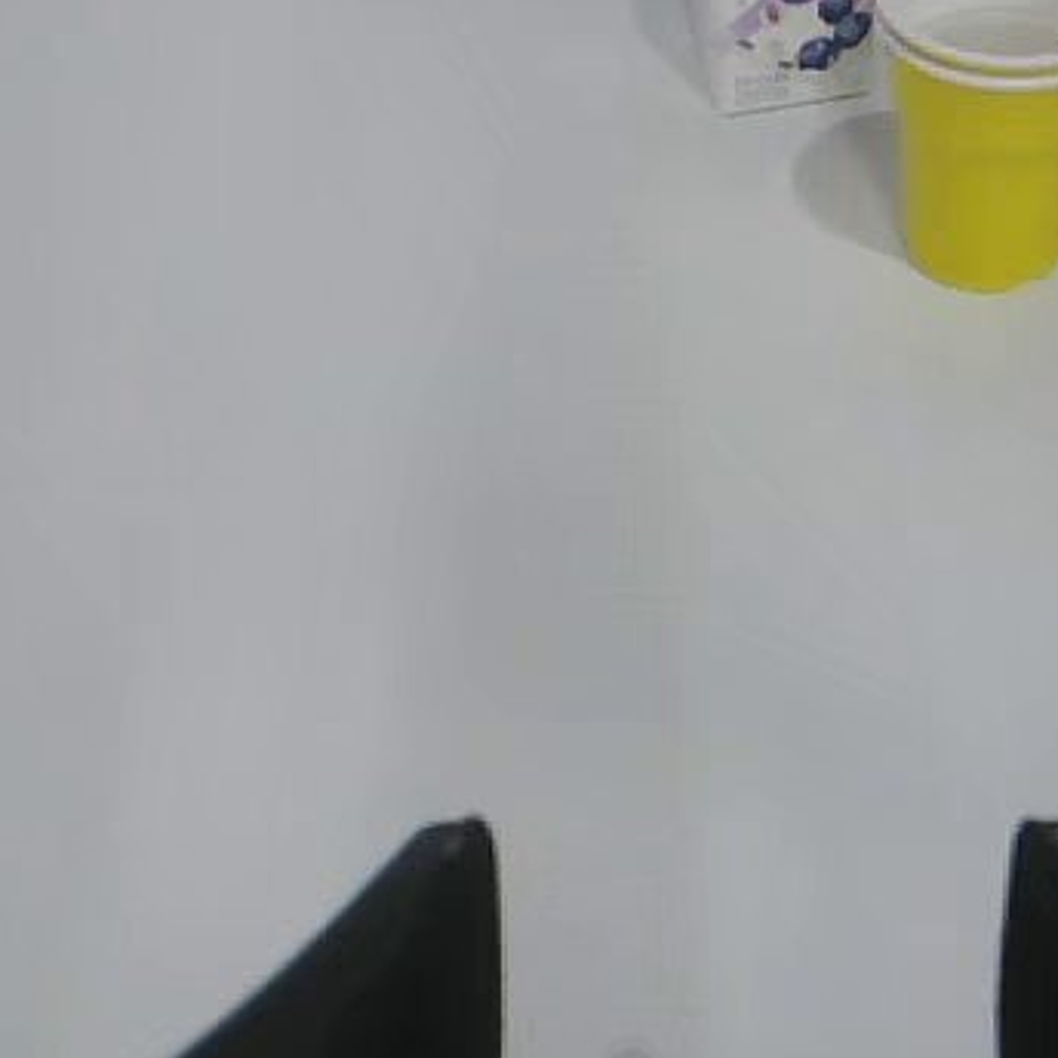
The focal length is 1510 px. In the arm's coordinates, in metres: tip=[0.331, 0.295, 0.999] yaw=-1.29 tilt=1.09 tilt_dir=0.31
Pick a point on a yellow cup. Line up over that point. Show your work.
Yellow cup: pixel (998, 103)
Going straight down, the gripper lands: below the picture
Gap right in the picture ≈ 0.062 m
Gap up in the picture ≈ 0.284 m
Picture right, in the arm's axes = (cos(yaw), sin(yaw)) = (cos(-1.29), sin(-1.29)) = (0.277, -0.961)
Picture up, in the arm's axes = (-sin(yaw), cos(yaw)) = (0.961, 0.277)
Move = gap right × picture right + gap up × picture up = 0.062 × (0.277, -0.961) + 0.284 × (0.961, 0.277) = (0.290, 0.019) m
New position = tip + move = (0.331, 0.295) + (0.290, 0.019) = (0.621, 0.314) m
Distance to move = √(0.290² + 0.019²) = 0.291 m
Already lined up (within 0.02 m)? 0.291 ≥ 0.02, so no
